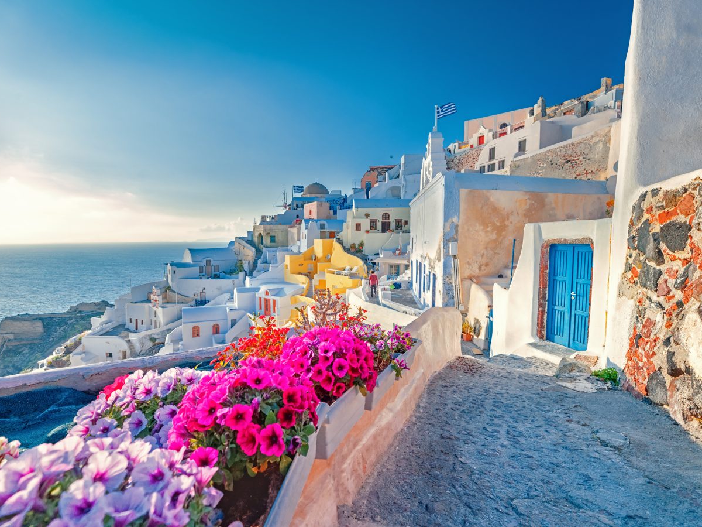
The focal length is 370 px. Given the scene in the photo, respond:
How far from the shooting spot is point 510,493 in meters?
2.65

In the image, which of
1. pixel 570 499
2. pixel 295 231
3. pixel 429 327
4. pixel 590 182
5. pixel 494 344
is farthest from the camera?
pixel 295 231

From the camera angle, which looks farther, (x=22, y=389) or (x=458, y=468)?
(x=22, y=389)

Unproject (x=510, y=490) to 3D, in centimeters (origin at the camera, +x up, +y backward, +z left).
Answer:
(-162, -269, -114)

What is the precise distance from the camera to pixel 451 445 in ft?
10.8

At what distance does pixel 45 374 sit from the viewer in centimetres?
387

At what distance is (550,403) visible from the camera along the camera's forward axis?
4.35 metres

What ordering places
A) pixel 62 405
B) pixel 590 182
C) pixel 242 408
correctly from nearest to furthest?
pixel 242 408 < pixel 62 405 < pixel 590 182

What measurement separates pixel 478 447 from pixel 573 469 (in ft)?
2.32

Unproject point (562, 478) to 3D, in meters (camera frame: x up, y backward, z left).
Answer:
(-1.63, -2.84, -1.60)

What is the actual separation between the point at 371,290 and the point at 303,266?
15.0m

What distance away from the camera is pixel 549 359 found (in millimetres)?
6833

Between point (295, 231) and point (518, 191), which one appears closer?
point (518, 191)

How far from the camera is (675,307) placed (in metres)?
3.86

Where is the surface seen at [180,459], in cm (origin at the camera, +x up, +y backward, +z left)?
(-71, -135, 62)

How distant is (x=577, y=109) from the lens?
30.8 metres

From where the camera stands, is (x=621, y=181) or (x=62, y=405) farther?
(x=621, y=181)

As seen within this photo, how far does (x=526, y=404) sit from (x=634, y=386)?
1.41 m

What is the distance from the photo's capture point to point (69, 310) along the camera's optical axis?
49654mm

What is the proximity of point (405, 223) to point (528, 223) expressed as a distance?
27655 mm

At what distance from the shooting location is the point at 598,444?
334 cm

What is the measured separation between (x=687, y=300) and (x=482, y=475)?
272 cm

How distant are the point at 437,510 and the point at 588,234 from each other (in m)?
5.63
